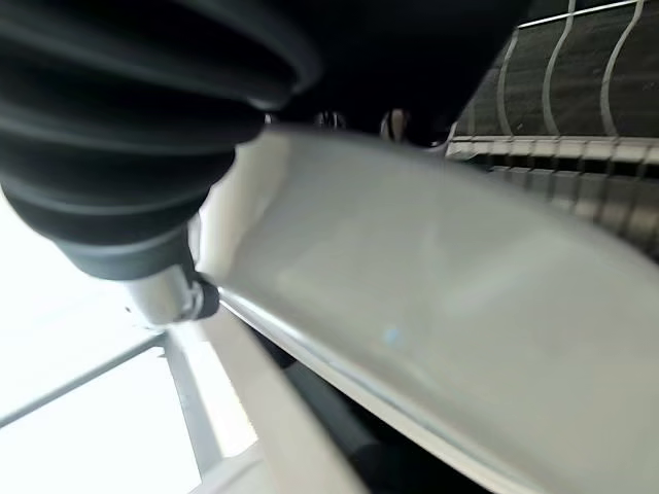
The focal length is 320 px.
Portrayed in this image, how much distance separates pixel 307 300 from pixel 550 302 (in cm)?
5.4

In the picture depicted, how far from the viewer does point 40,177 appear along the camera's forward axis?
0.185 ft

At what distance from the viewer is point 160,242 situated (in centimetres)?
7.8

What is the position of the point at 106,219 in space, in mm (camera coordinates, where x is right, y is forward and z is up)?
(-43, 68, 9)

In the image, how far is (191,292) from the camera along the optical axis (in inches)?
3.82

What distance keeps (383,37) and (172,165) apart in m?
0.049

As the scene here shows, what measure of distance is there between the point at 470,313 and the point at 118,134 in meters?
0.076

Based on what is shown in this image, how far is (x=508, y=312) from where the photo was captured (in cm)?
7.0

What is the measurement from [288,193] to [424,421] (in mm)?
65

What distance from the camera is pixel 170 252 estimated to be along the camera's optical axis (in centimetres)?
8.6

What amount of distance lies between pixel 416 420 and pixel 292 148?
7.3 centimetres

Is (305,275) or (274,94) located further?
(305,275)

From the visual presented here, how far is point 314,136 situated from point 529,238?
52 millimetres

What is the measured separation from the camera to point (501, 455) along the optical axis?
7.3cm

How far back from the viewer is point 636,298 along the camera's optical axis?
2.46 inches

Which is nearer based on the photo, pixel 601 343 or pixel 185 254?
pixel 601 343

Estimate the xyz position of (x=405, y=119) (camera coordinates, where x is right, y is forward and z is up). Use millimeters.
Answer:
(24, 88, 38)

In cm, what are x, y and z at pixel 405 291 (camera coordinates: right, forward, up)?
(2.2, 7.7, -0.7)

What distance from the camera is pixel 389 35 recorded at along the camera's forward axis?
0.066 m

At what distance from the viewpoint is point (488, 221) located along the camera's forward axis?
0.229 ft

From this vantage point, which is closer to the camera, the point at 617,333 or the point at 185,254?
the point at 617,333
